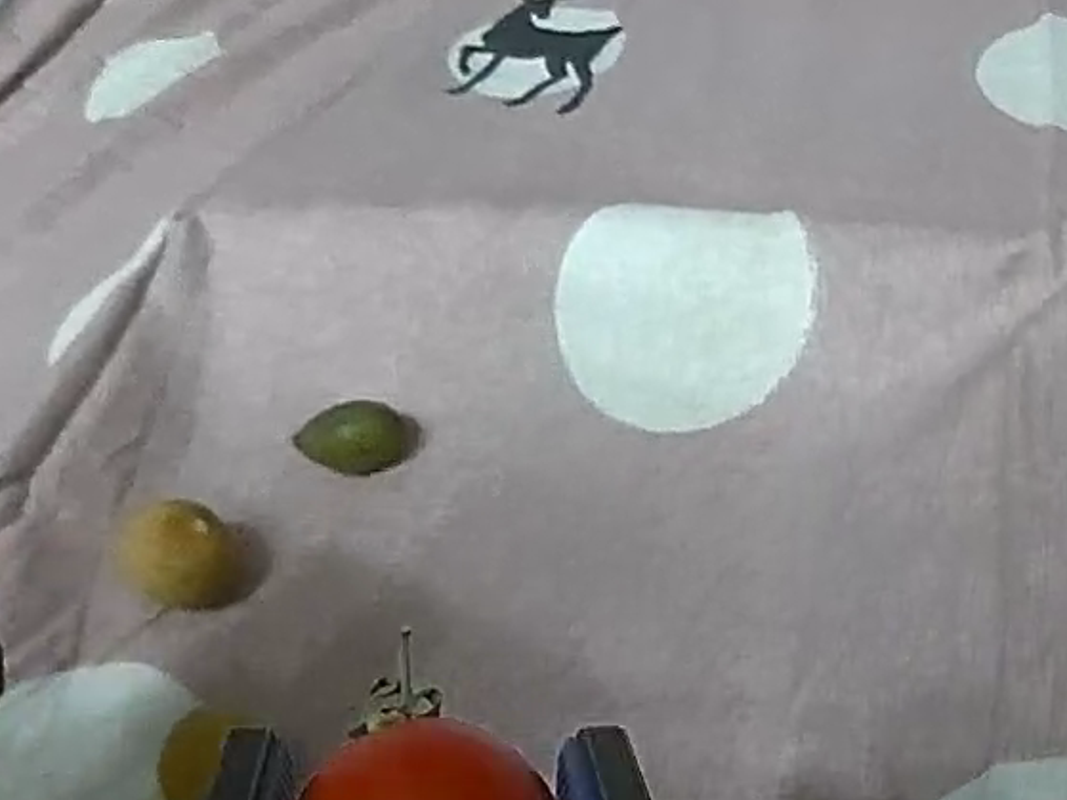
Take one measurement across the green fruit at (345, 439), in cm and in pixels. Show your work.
True size ≈ 3.4 cm
Endpoints: (292, 439), (420, 439)
Size in pixels = 420 - 292 = 128 px
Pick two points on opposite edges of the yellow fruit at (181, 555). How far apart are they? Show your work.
True size ≈ 3.3 cm
Endpoints: (115, 555), (245, 555)
Size in pixels = 245 - 115 = 130 px
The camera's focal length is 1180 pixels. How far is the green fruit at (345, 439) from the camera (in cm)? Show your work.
Distance from the camera = focal length · true size / size in pixels = 1180 · 3.4 / 128 = 31.3 cm
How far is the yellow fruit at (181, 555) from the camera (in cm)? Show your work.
Distance from the camera = focal length · true size / size in pixels = 1180 · 3.3 / 130 = 30.0 cm
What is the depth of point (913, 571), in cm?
22.6
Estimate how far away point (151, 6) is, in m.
0.56
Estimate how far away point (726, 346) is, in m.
0.29
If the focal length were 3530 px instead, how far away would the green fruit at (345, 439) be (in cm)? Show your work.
Distance from the camera = focal length · true size / size in pixels = 3530 · 3.4 / 128 = 93.8 cm
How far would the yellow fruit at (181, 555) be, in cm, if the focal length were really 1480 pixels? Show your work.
Distance from the camera = focal length · true size / size in pixels = 1480 · 3.3 / 130 = 37.6 cm
